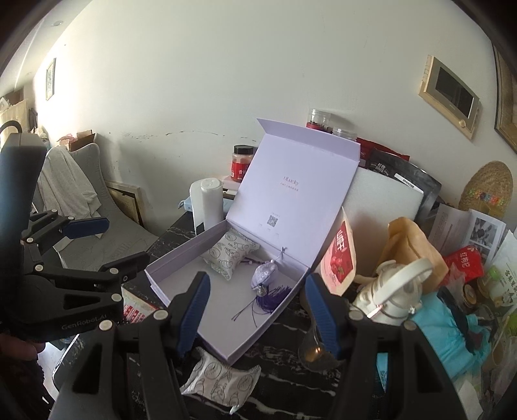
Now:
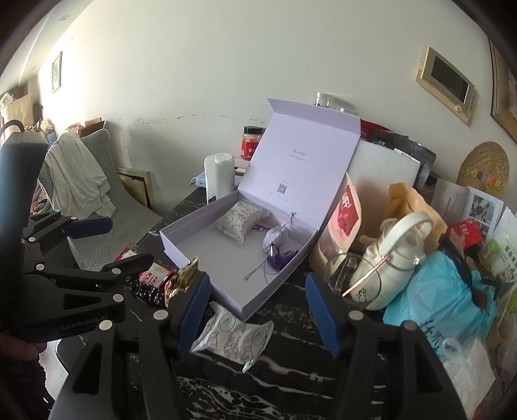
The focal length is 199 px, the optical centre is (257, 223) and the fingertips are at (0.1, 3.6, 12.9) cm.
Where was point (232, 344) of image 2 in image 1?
[218, 391]
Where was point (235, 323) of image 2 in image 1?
[221, 372]
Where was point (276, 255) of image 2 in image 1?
[265, 294]
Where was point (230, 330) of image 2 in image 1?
[216, 378]
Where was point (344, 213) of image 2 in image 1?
[338, 257]
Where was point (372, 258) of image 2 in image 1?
[365, 305]
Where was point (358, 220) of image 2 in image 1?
[353, 269]
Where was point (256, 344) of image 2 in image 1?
[242, 390]
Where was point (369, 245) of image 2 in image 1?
[363, 289]
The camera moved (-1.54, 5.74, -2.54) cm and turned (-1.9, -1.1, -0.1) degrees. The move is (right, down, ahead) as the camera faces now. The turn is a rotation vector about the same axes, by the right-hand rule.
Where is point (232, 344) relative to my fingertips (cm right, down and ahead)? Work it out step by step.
Match in image 1: (218, 391)
Lens distortion: too large to triangulate
Depth ≈ 21.7 cm
Right of the camera ≈ -3.2 cm
Down from the camera ≈ 15.4 cm
Offset = (right, down, depth) − fingertips = (-3.2, 15.4, 21.7) − (0.1, 3.6, 12.9) = (-3.3, 11.8, 8.8) cm
If I closed now, would that point be between the fingertips? no
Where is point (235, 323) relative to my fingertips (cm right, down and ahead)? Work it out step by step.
Match in image 1: (221, 372)
Lens distortion: too large to triangulate
Depth ≈ 23.8 cm
Right of the camera ≈ -2.9 cm
Down from the camera ≈ 13.3 cm
Offset = (right, down, depth) − fingertips = (-2.9, 13.3, 23.8) − (0.1, 3.6, 12.9) = (-3.0, 9.7, 10.9) cm
If I closed now, would that point be between the fingertips? no
